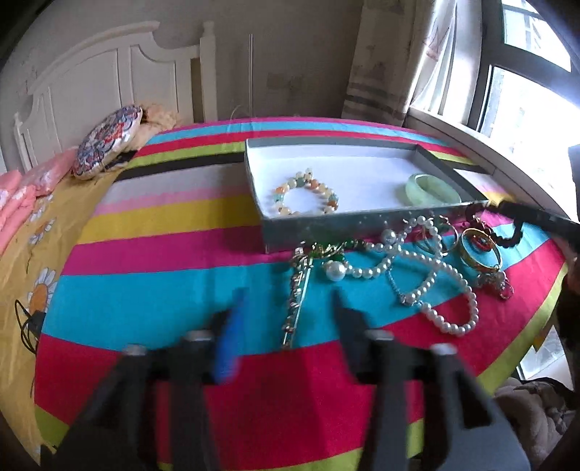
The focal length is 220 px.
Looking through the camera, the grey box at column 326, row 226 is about 16.4 centimetres away.
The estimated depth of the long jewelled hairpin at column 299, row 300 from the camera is 13.5 centimetres.
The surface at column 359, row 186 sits 24.9 centimetres from the camera.
